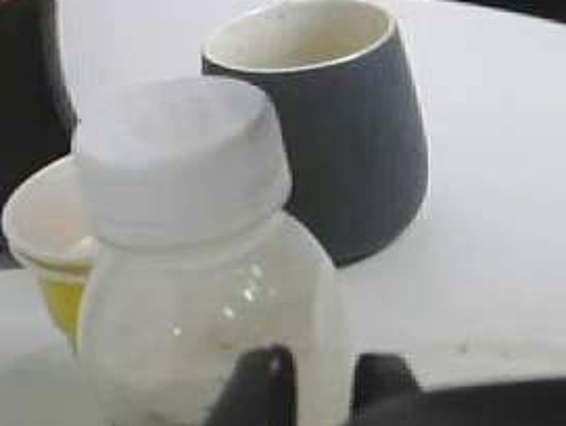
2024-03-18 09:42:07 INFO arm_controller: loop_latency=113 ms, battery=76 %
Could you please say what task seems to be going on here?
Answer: The gripper seems to be reaching towards the clear bottle, perhaps to pick it up.
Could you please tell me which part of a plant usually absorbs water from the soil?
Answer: The roots.
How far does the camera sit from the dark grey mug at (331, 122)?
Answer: 370 mm
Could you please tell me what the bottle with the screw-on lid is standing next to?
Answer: It is standing next to a dark grey cup and a small yellow and white cup.
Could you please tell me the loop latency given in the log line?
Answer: The loop latency is 113 ms.
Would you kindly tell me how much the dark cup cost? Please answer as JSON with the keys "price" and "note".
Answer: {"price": null, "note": "The price can't be told from the photo."}
